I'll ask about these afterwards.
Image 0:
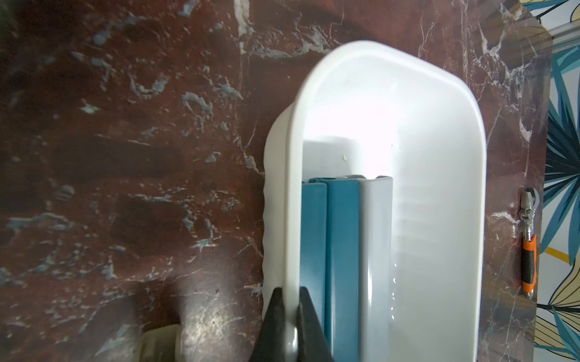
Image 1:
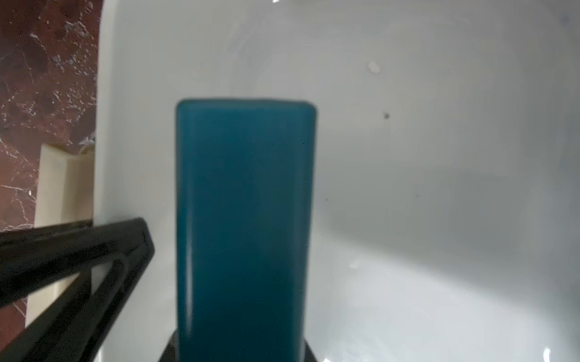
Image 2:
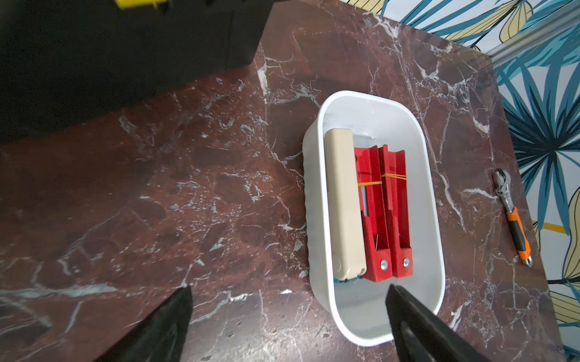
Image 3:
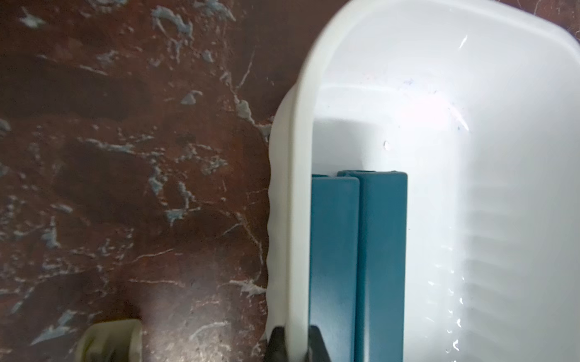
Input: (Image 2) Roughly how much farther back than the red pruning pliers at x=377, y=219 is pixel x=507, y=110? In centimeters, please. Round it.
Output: 33
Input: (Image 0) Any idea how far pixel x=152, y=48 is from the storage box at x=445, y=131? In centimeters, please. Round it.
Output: 21
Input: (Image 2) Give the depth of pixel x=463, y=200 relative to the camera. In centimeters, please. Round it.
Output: 39
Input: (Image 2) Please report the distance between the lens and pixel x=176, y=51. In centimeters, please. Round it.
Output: 17
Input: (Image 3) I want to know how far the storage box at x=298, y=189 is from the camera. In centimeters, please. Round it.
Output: 8
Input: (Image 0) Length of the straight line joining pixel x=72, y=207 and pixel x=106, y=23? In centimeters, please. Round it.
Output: 9
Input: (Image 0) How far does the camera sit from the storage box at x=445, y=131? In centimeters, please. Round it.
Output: 16
